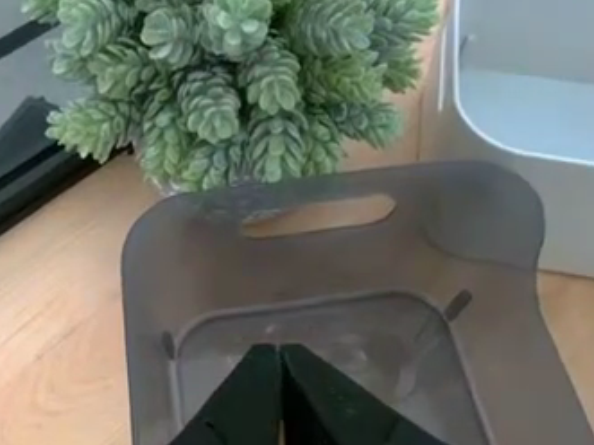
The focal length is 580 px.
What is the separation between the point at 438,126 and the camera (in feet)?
0.798

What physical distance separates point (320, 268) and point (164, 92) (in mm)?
93

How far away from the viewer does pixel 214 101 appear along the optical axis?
0.616 feet

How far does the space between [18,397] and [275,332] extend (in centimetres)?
11.3

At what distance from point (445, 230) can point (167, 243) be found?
102 mm

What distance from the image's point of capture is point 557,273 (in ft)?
0.939

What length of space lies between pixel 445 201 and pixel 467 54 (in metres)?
0.163

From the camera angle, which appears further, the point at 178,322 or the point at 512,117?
the point at 512,117

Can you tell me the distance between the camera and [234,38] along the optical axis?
0.562 feet

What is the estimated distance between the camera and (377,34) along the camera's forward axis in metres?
0.203

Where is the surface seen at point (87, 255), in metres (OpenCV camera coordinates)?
(-0.100, 0.016, 0.266)

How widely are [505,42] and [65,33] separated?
238 mm

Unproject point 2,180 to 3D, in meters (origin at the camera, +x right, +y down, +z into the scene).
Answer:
(-0.140, -0.021, 0.263)

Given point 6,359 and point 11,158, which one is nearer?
point 6,359

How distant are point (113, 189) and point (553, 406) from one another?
0.222 meters

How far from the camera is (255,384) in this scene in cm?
8.5

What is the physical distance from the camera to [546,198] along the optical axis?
9.15 inches

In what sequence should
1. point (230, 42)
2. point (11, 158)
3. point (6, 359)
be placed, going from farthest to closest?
point (11, 158) > point (6, 359) > point (230, 42)

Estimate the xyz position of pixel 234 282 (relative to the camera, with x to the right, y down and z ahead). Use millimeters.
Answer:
(-26, 25, 237)

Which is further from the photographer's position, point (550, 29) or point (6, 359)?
point (550, 29)

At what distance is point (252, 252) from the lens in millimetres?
222

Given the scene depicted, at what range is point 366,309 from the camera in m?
0.262

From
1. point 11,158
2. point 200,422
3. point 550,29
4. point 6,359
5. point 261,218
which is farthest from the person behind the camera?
point 550,29
